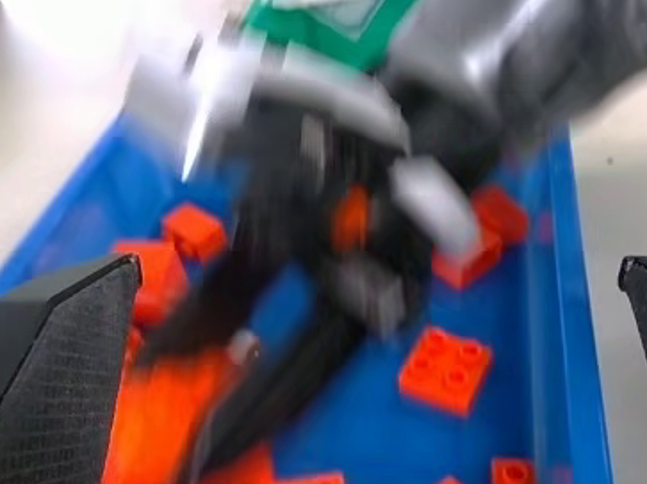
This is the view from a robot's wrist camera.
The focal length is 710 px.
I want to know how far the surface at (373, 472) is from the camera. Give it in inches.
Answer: 10.2 inches, roughly.
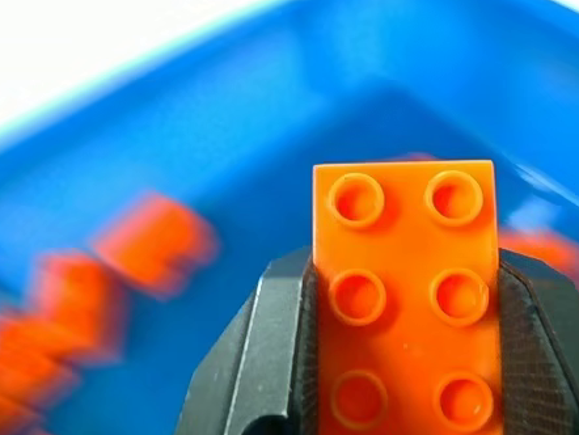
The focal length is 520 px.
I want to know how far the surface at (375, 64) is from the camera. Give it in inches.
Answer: 8.4 inches, roughly.
